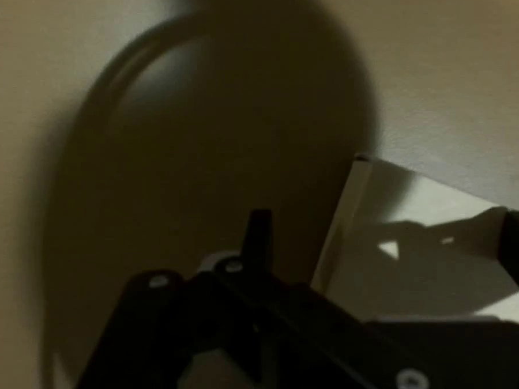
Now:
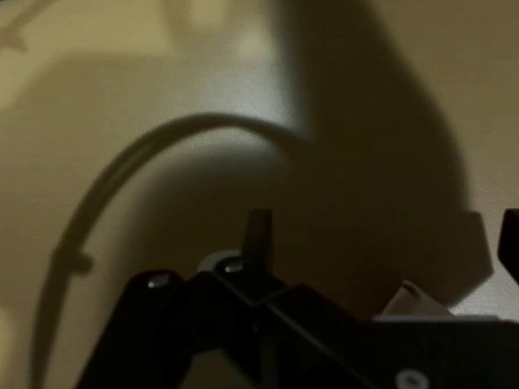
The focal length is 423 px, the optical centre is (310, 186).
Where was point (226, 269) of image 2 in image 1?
on the gripper
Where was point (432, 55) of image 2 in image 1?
out of view
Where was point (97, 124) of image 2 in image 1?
[5, 85]
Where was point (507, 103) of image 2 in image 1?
out of view
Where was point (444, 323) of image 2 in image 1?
on the gripper
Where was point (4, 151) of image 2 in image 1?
out of view
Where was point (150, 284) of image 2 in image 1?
on the gripper
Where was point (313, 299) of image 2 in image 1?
on the gripper
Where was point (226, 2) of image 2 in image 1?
out of view
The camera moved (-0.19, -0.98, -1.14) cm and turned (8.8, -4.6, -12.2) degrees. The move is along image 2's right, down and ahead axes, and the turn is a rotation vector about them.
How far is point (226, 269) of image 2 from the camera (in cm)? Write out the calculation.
Same point in image 1: it moves with the camera, so can't triangulate
Depth ≈ 11.4 cm
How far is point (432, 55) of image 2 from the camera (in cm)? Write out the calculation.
Same point in image 1: out of view, so can't triangulate
Depth ≈ 24.4 cm
